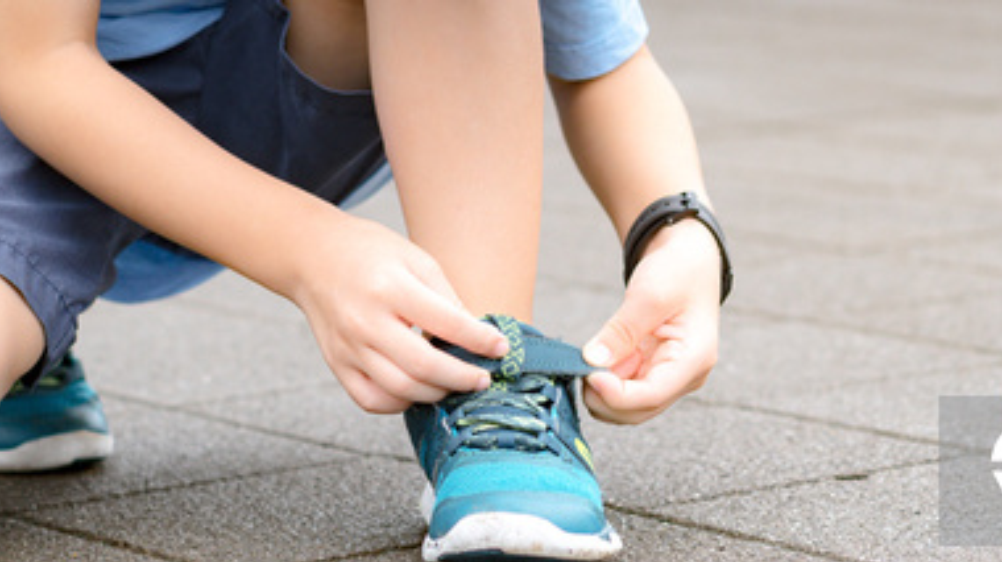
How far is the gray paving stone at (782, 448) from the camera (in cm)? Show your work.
Opposite edges: (604, 495), (931, 444)
True size ≈ 37.0 cm
Size in the image = sqrt((931 - 604)^2 + (495 - 444)^2) = 331 px
Focal length ≈ 2210 px
Distance = focal length * true size / size in the image = 2210 * 37.0 / 331 = 247.0 cm
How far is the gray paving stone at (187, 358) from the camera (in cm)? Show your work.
Opposite edges: (79, 357), (313, 342)
True size ≈ 33.3 cm
Size in the image = sqrt((313 - 79)^2 + (357 - 342)^2) = 234 px
Distance = focal length * true size / size in the image = 2210 * 33.3 / 234 = 314.5 cm
